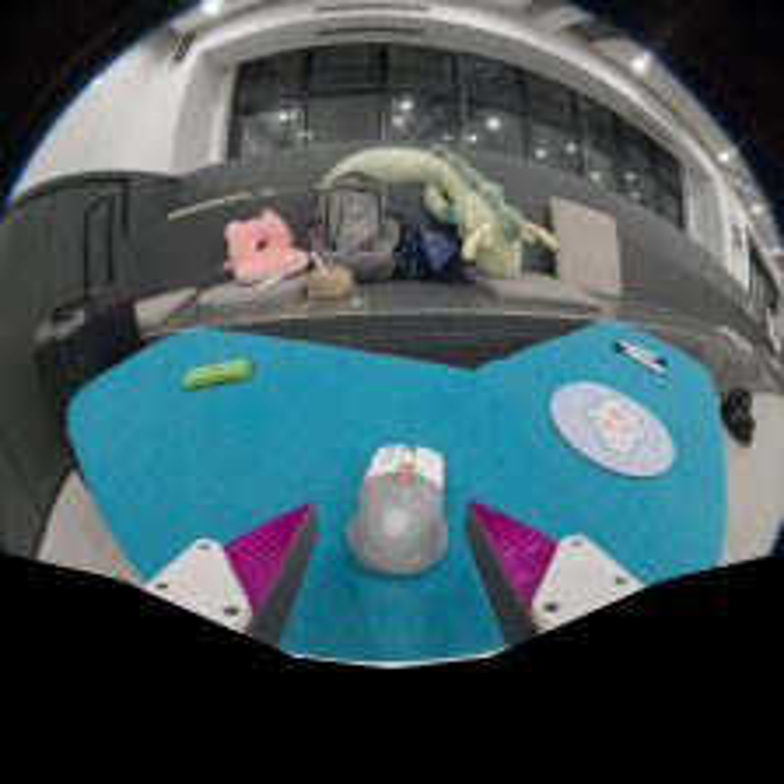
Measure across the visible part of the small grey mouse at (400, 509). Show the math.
True size ≈ 5.5 cm
Edge pixels: (358, 509), (439, 509)
Apparent size = 439 - 358 = 81 px
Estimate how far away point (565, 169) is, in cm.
214.1
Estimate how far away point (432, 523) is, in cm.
19.1
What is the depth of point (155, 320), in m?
0.723
